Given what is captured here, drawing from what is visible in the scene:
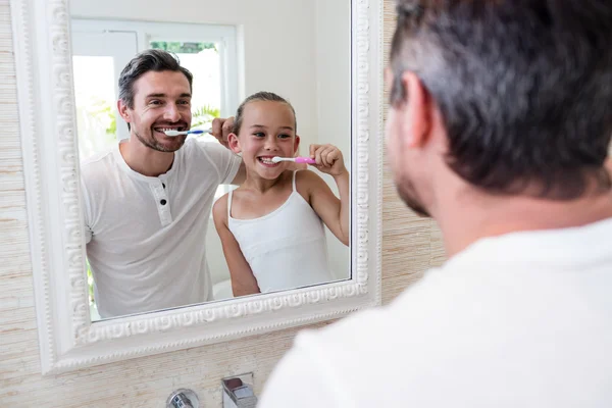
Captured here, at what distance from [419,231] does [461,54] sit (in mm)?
770

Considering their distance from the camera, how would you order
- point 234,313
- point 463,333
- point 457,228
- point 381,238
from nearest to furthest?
point 463,333 < point 457,228 < point 234,313 < point 381,238

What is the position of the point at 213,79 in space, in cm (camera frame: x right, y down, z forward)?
(-15, -20, 89)

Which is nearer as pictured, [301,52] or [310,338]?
[310,338]

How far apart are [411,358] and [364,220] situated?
675 millimetres

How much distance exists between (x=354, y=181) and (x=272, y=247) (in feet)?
0.67

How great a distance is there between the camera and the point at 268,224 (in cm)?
100

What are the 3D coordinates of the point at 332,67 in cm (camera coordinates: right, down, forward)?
(5, -25, 100)

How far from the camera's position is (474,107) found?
44 cm

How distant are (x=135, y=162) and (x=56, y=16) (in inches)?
9.3

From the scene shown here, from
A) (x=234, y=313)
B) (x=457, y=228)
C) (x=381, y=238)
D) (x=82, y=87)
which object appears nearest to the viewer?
(x=457, y=228)

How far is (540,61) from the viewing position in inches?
16.3

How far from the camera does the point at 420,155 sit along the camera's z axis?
0.50 metres

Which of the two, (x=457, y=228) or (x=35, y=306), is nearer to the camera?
(x=457, y=228)

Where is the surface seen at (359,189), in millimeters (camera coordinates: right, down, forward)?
(103, -28, 1056)

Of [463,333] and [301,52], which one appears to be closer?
[463,333]

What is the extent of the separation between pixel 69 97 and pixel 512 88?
0.62 metres

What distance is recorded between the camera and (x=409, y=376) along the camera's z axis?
1.30 feet

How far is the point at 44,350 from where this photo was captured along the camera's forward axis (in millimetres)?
840

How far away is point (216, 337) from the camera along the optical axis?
0.95m

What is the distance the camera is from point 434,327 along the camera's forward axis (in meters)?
0.40

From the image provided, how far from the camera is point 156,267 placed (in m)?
0.91

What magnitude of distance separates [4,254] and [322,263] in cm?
53
